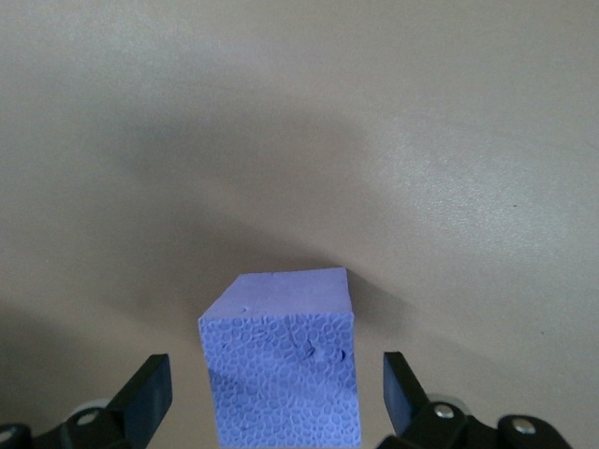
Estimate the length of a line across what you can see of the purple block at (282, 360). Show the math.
True span ≈ 5.5 cm
Edges: (208, 365), (353, 357)
Span in the image = √((353 - 208)² + (365 - 357)²) = 145 px
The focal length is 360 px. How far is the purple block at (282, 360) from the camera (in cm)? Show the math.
Distance from the camera = focal length · true span / span in the image = 360 · 5.5 / 145 = 13.7 cm
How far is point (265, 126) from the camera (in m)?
0.183
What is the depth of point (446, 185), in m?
0.179
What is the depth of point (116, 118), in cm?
19.0
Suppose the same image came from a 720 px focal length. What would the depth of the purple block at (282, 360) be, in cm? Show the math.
Distance from the camera = focal length · true span / span in the image = 720 · 5.5 / 145 = 27.3 cm
